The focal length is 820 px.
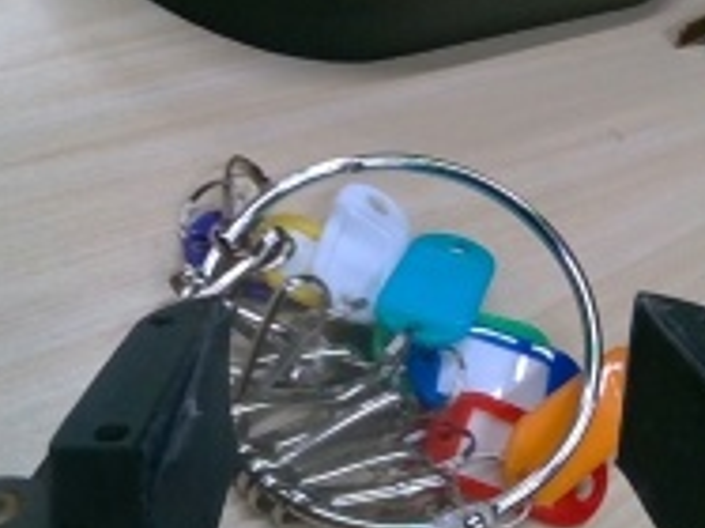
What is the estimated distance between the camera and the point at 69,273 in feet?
0.564

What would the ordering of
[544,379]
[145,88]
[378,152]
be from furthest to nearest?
[378,152], [145,88], [544,379]

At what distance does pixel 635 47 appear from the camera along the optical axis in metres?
0.328

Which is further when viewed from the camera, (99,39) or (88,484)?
(99,39)

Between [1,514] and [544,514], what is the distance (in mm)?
139

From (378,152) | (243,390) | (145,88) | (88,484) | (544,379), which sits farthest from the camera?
(378,152)

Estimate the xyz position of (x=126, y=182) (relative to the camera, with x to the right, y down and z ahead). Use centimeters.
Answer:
(-5.3, -1.9, 19.1)

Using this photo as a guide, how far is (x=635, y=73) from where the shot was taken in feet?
1.037

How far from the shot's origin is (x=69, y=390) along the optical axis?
0.157m

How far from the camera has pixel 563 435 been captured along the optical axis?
0.567 ft

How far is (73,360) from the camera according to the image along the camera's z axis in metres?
0.161

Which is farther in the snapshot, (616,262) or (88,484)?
(616,262)

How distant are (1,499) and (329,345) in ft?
0.351

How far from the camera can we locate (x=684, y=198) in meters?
0.281

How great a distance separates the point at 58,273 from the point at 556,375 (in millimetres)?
113

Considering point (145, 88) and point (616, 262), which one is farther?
point (616, 262)

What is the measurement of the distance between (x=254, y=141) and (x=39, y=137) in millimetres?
53

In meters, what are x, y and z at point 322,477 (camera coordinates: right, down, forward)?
(-0.006, 0.043, 0.162)

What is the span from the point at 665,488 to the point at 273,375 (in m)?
0.093

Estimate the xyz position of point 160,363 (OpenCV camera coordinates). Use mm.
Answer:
(-20, 10, 84)

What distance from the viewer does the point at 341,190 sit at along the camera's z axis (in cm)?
21.7

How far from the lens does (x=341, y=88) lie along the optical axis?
24.0 centimetres

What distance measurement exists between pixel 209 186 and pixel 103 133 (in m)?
0.028
